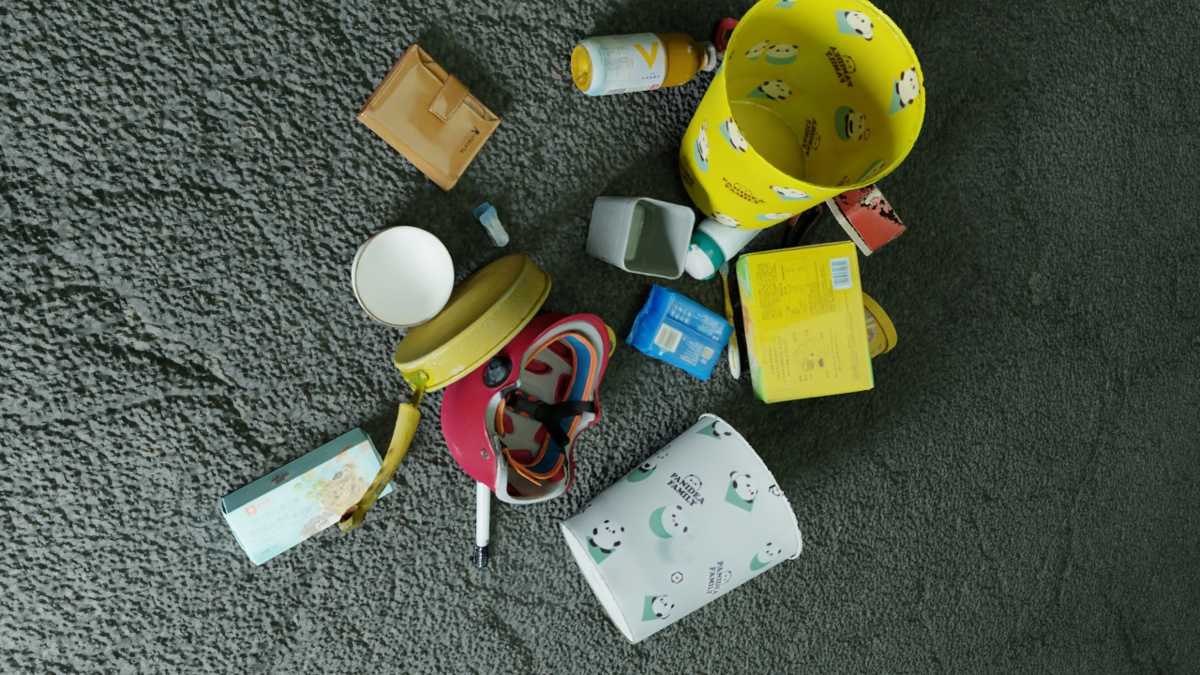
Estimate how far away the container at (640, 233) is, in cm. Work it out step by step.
Edges: (589, 225), (689, 245)
Actual size ≈ 12.7 cm
Size in pixels = sqrt((689 - 589)^2 + (245 - 225)^2) = 102 px
Focal length ≈ 860 px
Depth = focal length * actual size / size in pixels = 860 * 12.7 / 102 = 107.1 cm
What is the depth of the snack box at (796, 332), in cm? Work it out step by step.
Edges: (795, 247), (814, 397)
Actual size ≈ 21.2 cm
Size in pixels = sqrt((814 - 795)^2 + (397 - 247)^2) = 151 px
Depth = focal length * actual size / size in pixels = 860 * 21.2 / 151 = 120.7 cm
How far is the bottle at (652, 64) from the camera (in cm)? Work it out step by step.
Edges: (570, 68), (716, 54)
Actual size ≈ 18.0 cm
Size in pixels = sqrt((716 - 570)^2 + (68 - 54)^2) = 147 px
Depth = focal length * actual size / size in pixels = 860 * 18.0 / 147 = 105.3 cm
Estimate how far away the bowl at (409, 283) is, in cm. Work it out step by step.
Edges: (350, 276), (454, 276)
Actual size ≈ 11.8 cm
Size in pixels = 454 - 350 = 104 px
Depth = focal length * actual size / size in pixels = 860 * 11.8 / 104 = 97.6 cm
